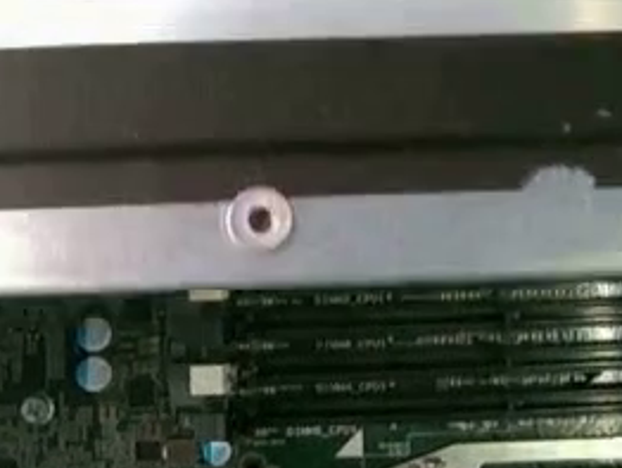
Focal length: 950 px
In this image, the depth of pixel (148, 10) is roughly 24 cm.
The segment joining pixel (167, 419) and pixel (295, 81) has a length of 16 cm.
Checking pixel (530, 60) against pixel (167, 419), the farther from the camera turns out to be pixel (167, 419).
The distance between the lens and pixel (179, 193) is 7 cm.
